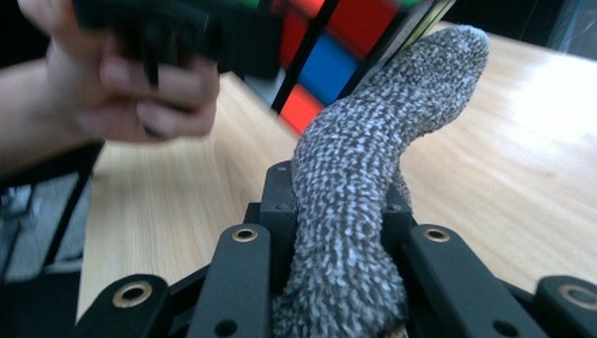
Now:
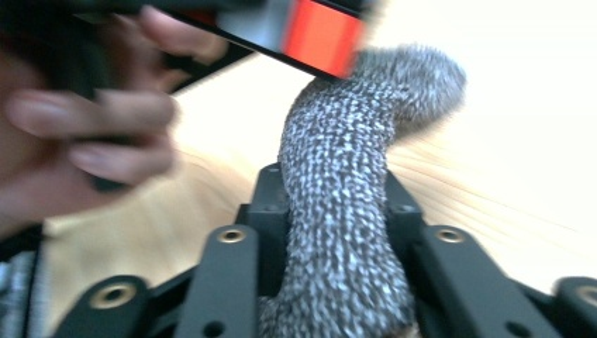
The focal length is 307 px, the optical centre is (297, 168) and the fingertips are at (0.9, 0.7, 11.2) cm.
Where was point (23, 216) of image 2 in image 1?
[95, 132]
